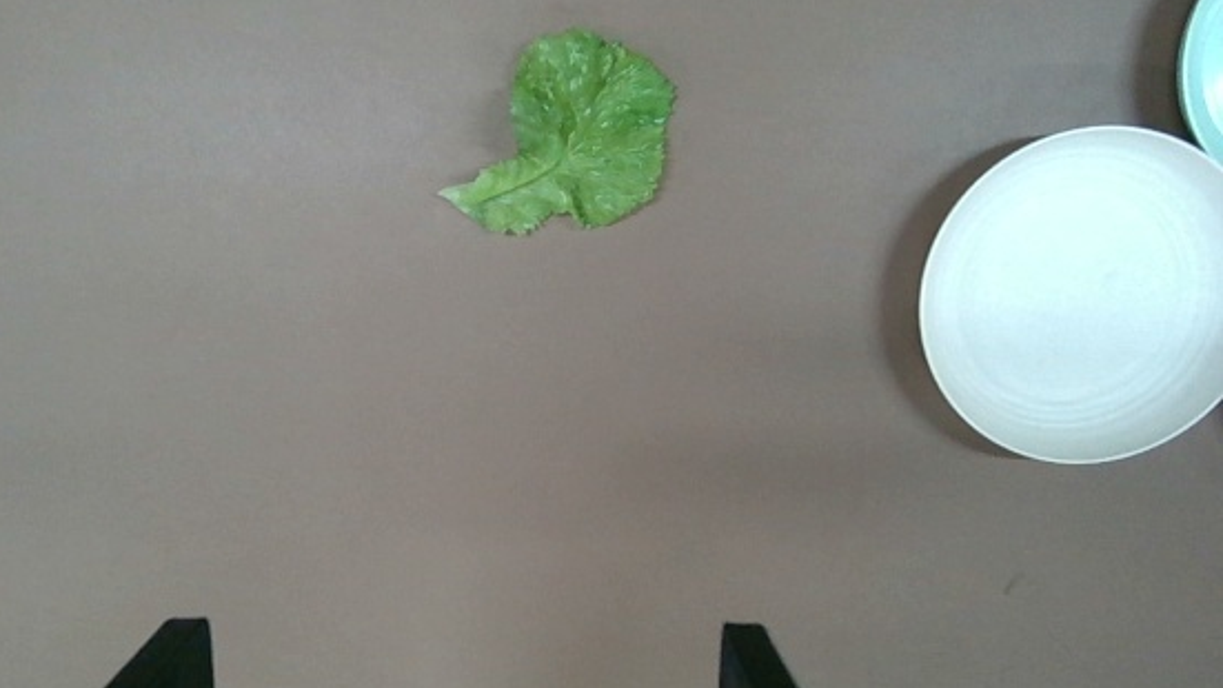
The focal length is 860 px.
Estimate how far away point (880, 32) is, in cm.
57.8
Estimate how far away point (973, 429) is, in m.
0.615
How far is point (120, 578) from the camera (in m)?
0.671
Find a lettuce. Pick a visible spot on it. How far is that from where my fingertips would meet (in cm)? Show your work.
Where the fingertips would meet: pixel (465, 672), depth ≈ 16.4 cm
Lettuce: pixel (593, 103), depth ≈ 58.9 cm
Forward = object depth - fingertip depth = 58.9 - 16.4 = 42.5 cm
Right of the fingertips ≈ 6.1 cm
Down from the fingertips ≈ -22.9 cm
Total distance = √(forward² + right² + down²) = √(42.5² + 6.1² + (-22.9)²) = 48.7 cm
